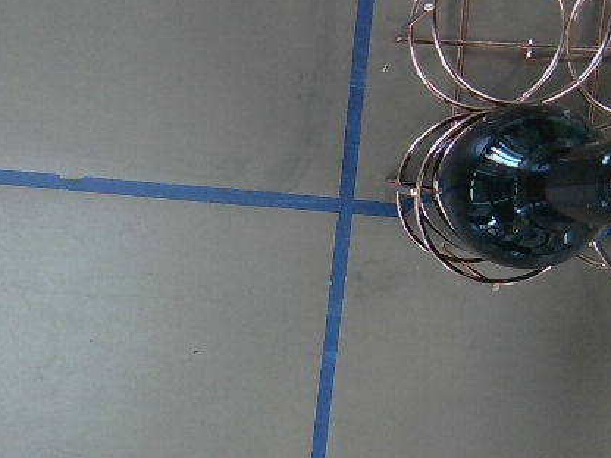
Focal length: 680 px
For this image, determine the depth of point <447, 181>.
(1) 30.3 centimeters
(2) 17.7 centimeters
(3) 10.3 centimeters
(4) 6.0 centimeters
1
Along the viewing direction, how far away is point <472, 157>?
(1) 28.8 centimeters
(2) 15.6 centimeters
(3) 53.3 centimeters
1
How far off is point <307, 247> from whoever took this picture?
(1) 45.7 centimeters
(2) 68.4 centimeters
1
